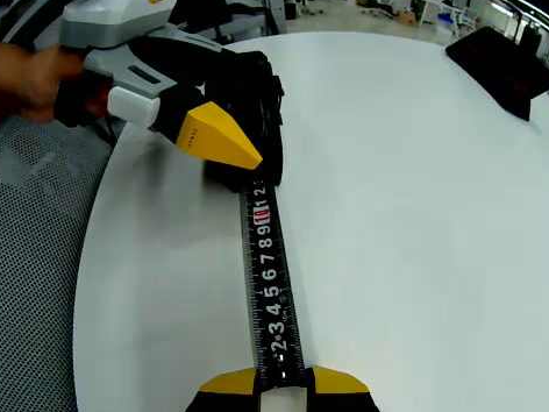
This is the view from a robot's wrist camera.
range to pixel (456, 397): 8.3cm.
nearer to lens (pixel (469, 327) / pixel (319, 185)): Pixel (469, 327).
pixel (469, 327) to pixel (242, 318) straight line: 14.8cm.
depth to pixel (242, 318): 13.4cm.
